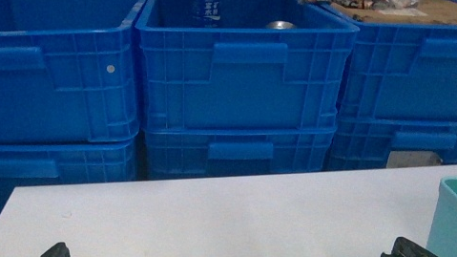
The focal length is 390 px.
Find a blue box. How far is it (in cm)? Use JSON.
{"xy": [242, 74], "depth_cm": 56.0}
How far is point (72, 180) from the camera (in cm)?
57.6
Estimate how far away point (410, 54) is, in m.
0.596
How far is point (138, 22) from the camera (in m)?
0.552
